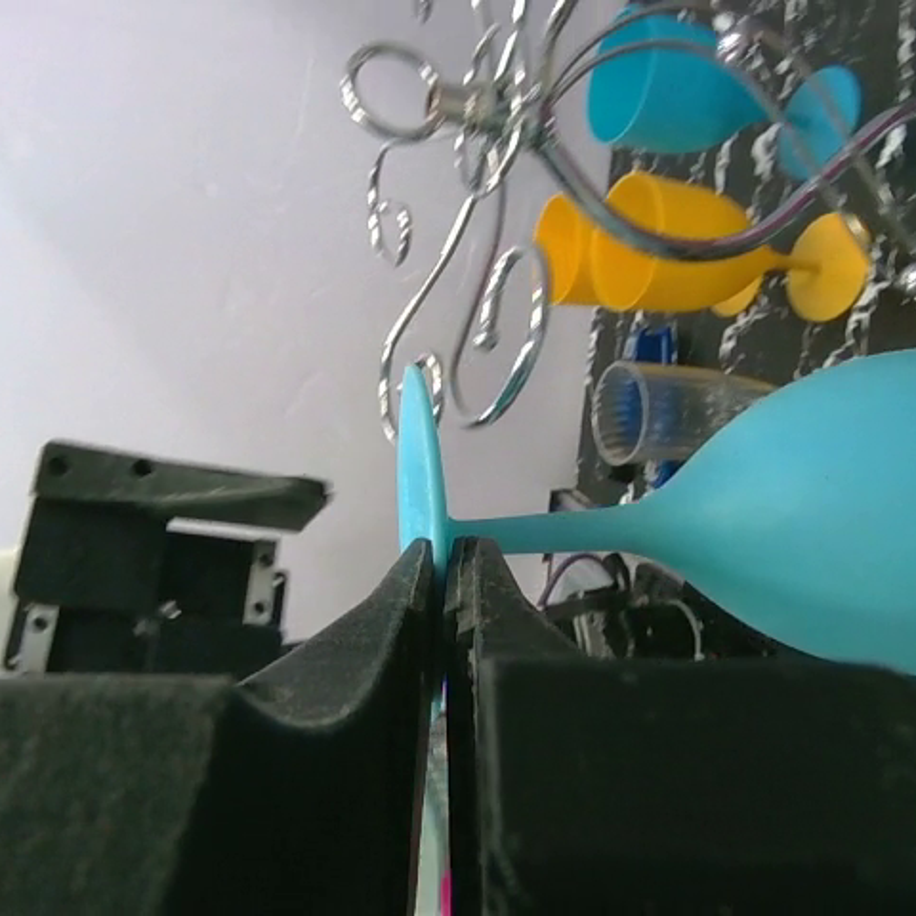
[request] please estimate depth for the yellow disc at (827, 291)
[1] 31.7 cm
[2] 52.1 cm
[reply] 2
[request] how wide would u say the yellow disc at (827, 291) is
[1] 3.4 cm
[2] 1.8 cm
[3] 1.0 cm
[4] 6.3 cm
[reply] 4
